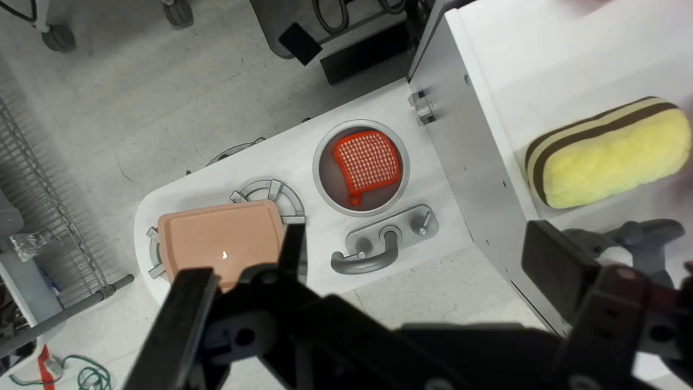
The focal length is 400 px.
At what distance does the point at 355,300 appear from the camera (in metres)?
1.190

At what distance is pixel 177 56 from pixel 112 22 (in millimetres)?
205

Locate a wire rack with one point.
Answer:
(47, 190)

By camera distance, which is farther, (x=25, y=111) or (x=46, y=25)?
(x=25, y=111)

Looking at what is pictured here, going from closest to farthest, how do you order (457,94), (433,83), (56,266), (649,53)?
(649,53) < (457,94) < (433,83) < (56,266)

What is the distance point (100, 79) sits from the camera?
1.133m

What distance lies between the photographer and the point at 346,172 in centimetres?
71.7

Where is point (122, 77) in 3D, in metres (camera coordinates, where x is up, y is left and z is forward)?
(0.333, 0.632, 1.128)

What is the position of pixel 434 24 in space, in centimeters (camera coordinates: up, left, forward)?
(14.0, -7.2, 32.9)

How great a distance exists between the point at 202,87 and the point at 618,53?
1043 millimetres

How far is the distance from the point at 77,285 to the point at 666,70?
53.45 inches

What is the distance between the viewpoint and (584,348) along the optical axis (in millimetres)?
78

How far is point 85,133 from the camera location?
1.161 metres

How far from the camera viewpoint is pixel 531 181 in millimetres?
261

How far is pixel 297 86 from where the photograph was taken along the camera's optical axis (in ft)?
3.548

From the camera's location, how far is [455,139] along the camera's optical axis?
43.6cm

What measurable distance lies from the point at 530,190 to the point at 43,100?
53.45 inches

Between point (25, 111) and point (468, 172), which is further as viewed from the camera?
point (25, 111)
